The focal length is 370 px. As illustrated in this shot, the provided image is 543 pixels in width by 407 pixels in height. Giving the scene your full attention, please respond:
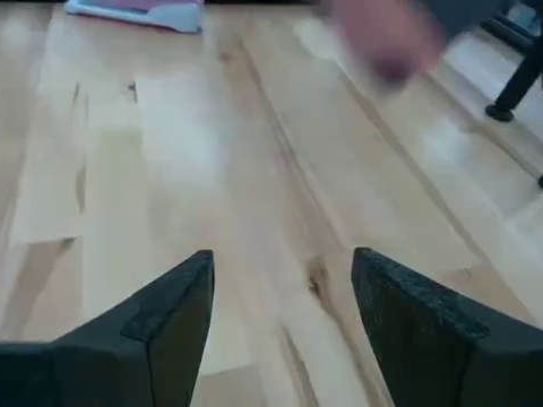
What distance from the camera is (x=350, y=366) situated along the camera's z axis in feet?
0.657

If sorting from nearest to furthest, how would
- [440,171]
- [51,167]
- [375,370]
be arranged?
[375,370] → [51,167] → [440,171]

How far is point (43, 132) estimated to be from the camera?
0.287 metres

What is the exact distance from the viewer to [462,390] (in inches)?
2.48

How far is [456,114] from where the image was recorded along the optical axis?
0.400 meters

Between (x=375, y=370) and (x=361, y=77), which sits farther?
(x=361, y=77)

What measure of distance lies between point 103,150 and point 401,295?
26.6 cm

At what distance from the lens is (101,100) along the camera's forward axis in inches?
12.86

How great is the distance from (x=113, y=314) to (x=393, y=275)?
6.1 cm

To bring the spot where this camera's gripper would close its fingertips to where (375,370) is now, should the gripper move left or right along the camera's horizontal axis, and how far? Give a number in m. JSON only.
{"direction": "right", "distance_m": 0.051}

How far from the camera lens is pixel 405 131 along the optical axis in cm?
36.4

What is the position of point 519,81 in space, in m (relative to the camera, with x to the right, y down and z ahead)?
(0.251, -0.123, 0.380)

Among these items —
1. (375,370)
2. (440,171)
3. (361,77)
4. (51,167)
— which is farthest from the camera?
(361,77)

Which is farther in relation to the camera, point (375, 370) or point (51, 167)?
point (51, 167)

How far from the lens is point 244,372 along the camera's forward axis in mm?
190

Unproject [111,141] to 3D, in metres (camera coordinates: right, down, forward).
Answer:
(-0.130, -0.050, 0.292)

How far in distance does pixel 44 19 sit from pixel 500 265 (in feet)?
1.717

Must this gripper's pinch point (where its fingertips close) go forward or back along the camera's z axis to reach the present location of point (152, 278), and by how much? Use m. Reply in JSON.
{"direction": "forward", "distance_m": 0.107}

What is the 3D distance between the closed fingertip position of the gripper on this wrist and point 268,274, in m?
0.125

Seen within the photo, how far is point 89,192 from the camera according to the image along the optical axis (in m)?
0.253

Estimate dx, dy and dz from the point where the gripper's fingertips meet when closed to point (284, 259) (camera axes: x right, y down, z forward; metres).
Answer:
(0.003, 0.018, 0.132)

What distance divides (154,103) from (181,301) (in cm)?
30.0

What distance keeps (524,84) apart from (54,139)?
444mm

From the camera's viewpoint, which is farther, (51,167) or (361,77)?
(361,77)

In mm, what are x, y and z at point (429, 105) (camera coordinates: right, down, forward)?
(171, -106, 405)

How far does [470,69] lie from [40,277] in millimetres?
527

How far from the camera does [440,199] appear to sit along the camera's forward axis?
0.304 meters
